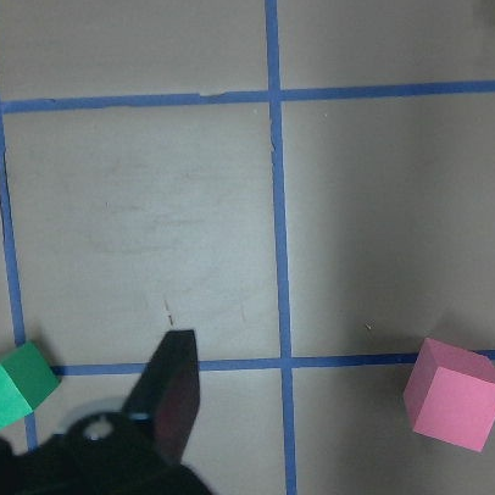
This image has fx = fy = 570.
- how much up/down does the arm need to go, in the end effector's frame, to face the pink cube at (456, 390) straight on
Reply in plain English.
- Offset is 17 cm down.
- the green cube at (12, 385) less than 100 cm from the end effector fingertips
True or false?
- True
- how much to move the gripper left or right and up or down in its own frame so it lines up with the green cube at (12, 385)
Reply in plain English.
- Shift 28 cm left and 18 cm down.
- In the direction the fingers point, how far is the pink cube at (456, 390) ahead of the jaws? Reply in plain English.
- Around 27 cm forward.
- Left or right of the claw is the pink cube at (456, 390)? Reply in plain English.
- Right!
